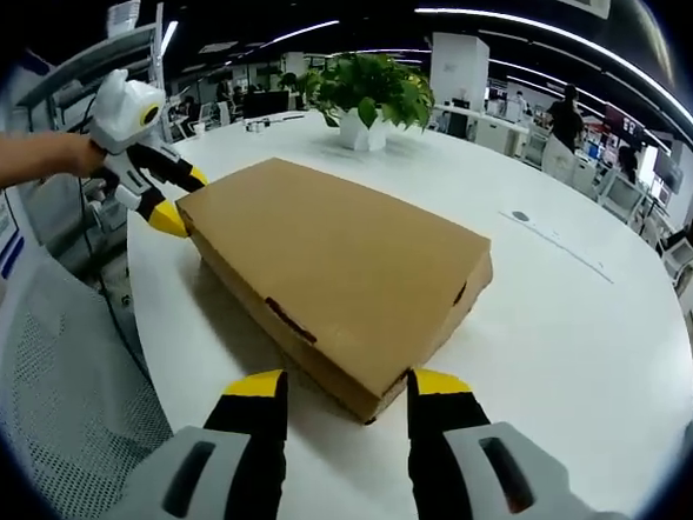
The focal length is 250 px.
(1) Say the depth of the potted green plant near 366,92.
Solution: The camera sees the potted green plant near 366,92 at a depth of 50.2 centimeters.
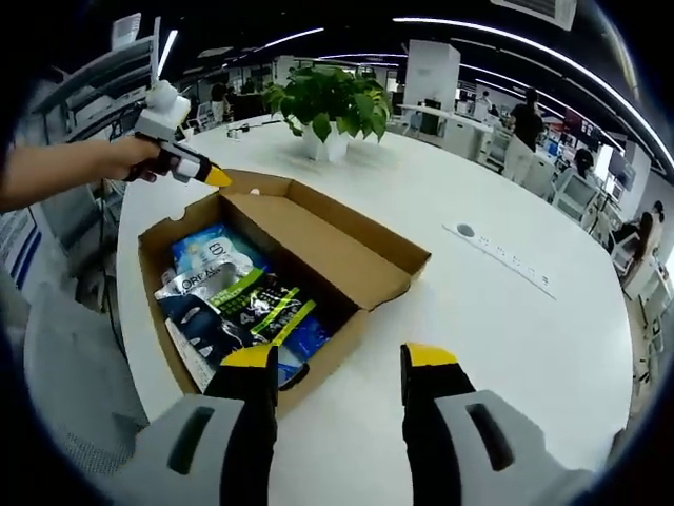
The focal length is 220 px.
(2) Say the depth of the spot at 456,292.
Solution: The camera sees the spot at 456,292 at a depth of 28.8 centimeters.
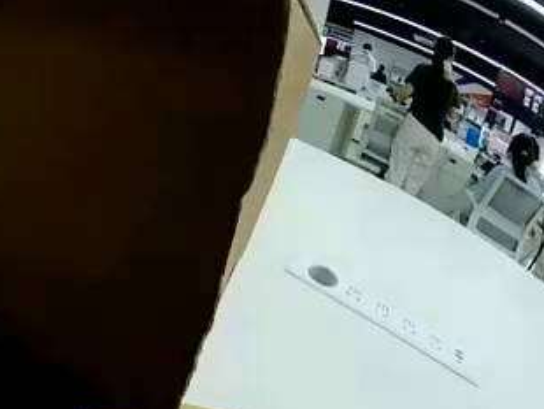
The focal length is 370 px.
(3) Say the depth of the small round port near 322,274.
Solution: The camera sees the small round port near 322,274 at a depth of 45.3 centimeters.
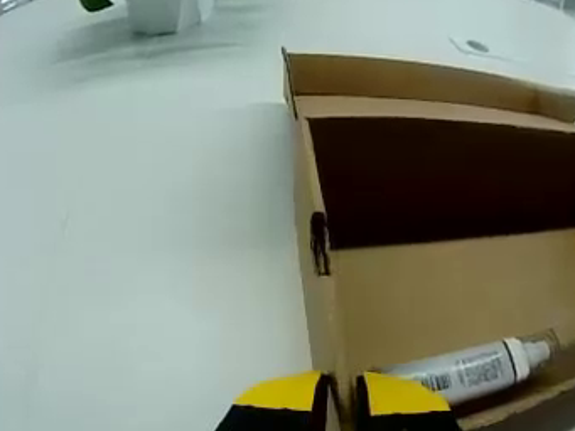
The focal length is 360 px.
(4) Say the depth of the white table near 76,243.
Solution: The camera sees the white table near 76,243 at a depth of 24.2 centimeters.
